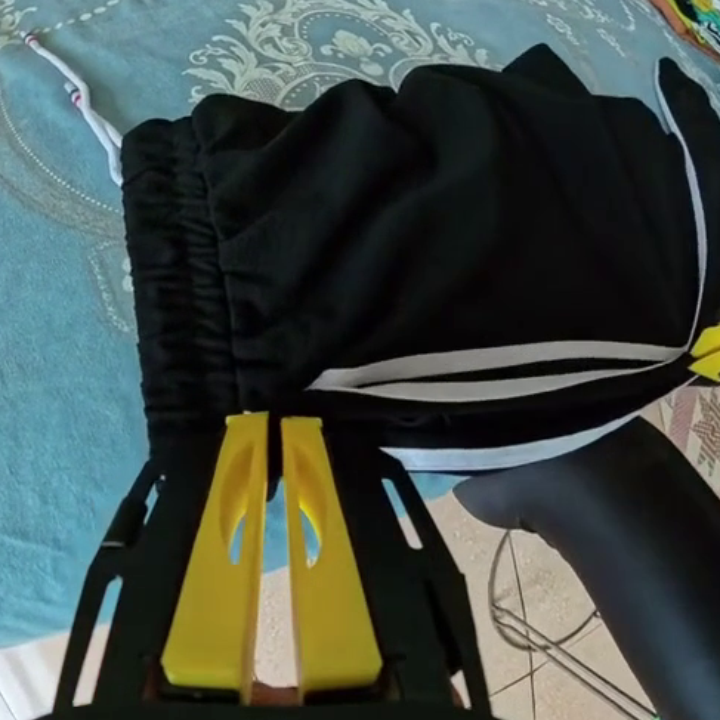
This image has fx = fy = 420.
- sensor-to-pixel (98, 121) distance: 23.6 cm.
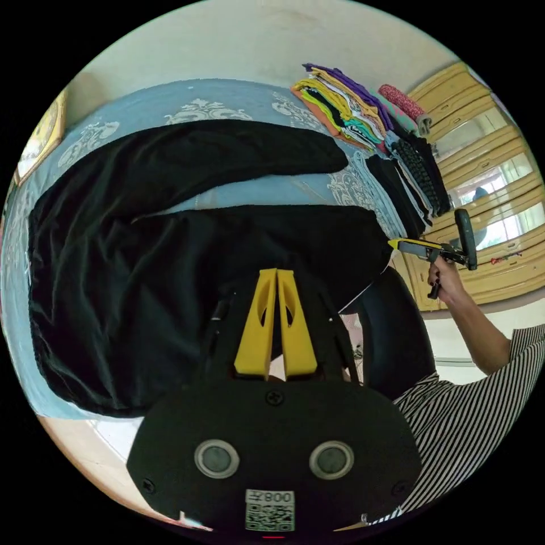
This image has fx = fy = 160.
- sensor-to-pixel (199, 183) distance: 23.5 cm.
